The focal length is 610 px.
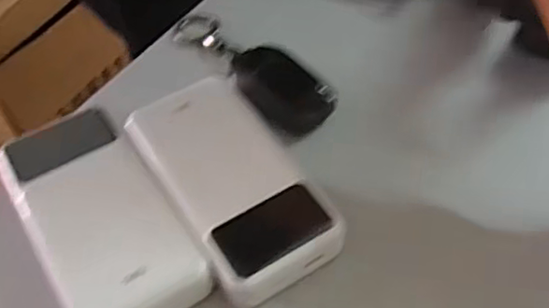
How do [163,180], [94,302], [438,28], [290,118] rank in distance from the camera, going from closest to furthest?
[94,302], [163,180], [290,118], [438,28]

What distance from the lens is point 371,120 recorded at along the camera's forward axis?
1.285 ft

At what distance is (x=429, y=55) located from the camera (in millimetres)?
418

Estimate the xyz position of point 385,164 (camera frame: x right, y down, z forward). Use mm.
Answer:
(70, 7, 377)

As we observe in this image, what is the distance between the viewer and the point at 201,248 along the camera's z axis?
12.47 inches

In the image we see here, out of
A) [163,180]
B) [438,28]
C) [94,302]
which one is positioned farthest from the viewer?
[438,28]

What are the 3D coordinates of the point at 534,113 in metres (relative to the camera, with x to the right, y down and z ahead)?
(0.169, -0.027, 0.381)

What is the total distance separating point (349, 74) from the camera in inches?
16.12

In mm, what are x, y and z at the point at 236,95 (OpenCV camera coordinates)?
(-24, -37, 387)

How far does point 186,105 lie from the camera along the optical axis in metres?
0.376

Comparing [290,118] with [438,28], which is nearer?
[290,118]

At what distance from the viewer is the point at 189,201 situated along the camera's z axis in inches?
13.11

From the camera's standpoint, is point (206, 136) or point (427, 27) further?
point (427, 27)

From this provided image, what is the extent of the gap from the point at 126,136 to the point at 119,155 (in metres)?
0.012

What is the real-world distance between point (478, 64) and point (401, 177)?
10.6 centimetres

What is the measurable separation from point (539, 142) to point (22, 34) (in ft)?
3.429

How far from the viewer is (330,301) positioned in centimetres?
31.7

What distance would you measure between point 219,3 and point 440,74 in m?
0.179

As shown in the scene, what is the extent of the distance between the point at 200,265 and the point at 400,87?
18.6 centimetres

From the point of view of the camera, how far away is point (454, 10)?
1.446 feet

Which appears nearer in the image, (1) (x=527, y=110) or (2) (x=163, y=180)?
(2) (x=163, y=180)

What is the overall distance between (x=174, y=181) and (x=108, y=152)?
5.0 cm

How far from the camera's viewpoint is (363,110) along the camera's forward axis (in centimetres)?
39.5
